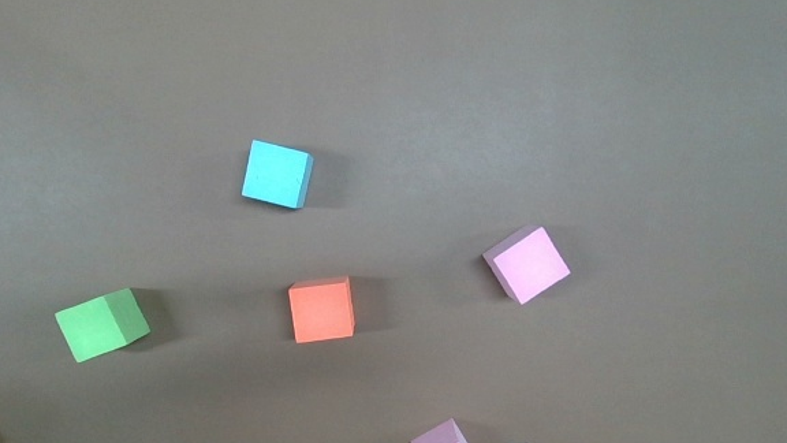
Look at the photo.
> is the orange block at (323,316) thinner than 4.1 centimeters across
Nope.
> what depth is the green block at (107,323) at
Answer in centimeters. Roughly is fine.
About 56 centimeters.
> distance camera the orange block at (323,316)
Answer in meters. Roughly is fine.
About 0.57 meters.
